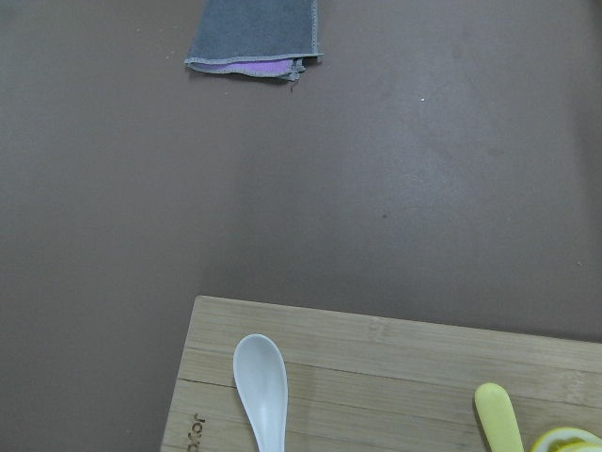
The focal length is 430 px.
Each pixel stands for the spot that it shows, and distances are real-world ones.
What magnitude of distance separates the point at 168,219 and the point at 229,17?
22.9 cm

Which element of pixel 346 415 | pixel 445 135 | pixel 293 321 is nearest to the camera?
pixel 346 415

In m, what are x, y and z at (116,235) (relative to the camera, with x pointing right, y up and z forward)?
(-0.167, -0.010, 0.391)

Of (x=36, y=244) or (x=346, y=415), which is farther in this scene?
(x=36, y=244)

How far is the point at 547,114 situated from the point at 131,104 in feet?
1.306

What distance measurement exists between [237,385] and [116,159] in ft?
0.825

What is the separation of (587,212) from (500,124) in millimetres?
102

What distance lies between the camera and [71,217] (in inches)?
15.88

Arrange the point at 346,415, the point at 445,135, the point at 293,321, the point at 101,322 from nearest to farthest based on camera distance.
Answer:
the point at 346,415
the point at 293,321
the point at 101,322
the point at 445,135

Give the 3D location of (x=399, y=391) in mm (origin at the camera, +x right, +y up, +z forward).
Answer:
(67, -115, 301)

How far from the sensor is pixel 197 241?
38.0 centimetres

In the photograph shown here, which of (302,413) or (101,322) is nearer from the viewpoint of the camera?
(302,413)

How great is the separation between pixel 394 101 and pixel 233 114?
0.507 ft

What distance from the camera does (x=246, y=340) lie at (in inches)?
12.03

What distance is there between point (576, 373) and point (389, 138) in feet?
0.758

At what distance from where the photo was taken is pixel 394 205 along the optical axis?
0.371 m

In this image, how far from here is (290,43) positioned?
0.440m

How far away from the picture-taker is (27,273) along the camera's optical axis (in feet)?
1.271

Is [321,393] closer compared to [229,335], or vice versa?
[321,393]

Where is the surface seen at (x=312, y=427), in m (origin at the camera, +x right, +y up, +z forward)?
(0.007, -0.139, 0.300)

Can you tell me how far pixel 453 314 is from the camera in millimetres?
333

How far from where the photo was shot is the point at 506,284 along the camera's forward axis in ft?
1.103

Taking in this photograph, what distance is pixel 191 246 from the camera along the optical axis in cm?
37.9
